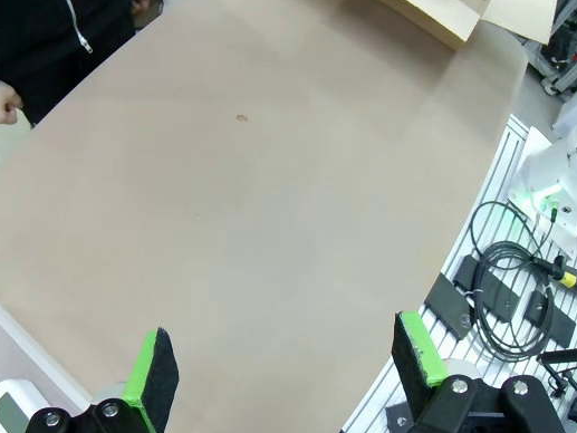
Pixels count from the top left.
Would you say the spot at 282,71 or the spot at 326,316 is farther from the camera? Reply in plain English.
Of the spot at 282,71 and the spot at 326,316, the one with the larger depth is the spot at 282,71.

the spot at 433,305 further than 31 cm from cam
Yep

Does the spot at 286,76 lie beyond 100 cm of the camera?
Nope

From where this photo was taken, how far away is the spot at 84,301? Reply in plain English.
The spot at 84,301 sits 45.4 cm from the camera.

From the spot at 286,76, how far is the spot at 84,301? Reply in plain English.
Measured in 3D, the distance from the spot at 286,76 to the spot at 84,301 is 43.7 cm.

how far away is the spot at 326,316 from the spot at 167,128
Reply in plain English.
Taking depth into account, the spot at 167,128 and the spot at 326,316 are 33.4 cm apart.

